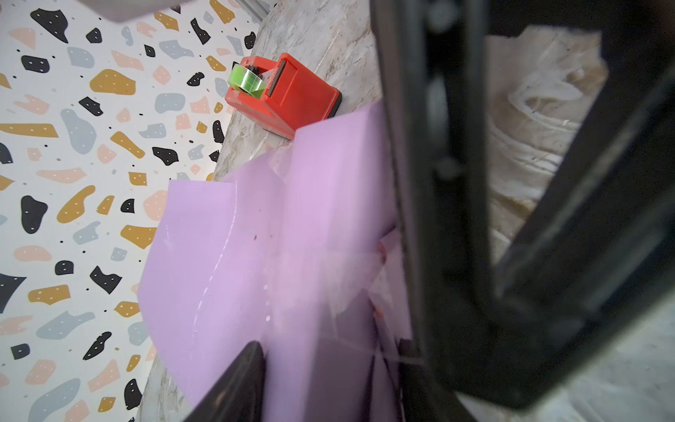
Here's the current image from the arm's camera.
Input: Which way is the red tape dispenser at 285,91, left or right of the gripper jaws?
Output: Left
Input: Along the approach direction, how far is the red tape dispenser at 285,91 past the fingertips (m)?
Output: Roughly 0.18m
